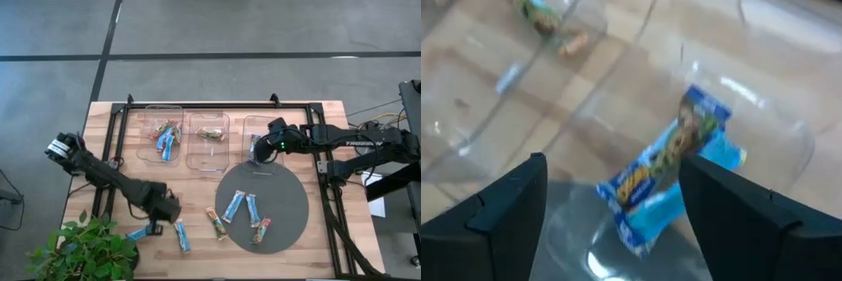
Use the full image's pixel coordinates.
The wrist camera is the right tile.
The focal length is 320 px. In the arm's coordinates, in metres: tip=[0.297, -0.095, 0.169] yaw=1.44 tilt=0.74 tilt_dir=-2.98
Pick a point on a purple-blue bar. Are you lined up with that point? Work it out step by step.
Purple-blue bar: pixel (668, 168)
Going straight down, the gripper lands at: (653, 203)
Error right in the picture ~ 0.013 m
Error up in the picture ~ 0.028 m
Picture right, in the arm's axes = (cos(yaw), sin(yaw)) = (cos(1.44), sin(1.44)) = (0.130, 0.991)
Picture up, in the arm's axes = (-sin(yaw), cos(yaw)) = (-0.991, 0.130)
Move = error right * picture right + error up * picture up = 0.013 * (0.130, 0.991) + 0.028 * (-0.991, 0.130) = (-0.026, 0.017) m
Goal = tip + move = (0.297, -0.095) + (-0.026, 0.017) = (0.271, -0.078) m
Distance to move = sqrt((-0.026)**2 + 0.017**2) = 0.031 m
Lined up (within 0.02 m)? 0.031 >= 0.02, so no
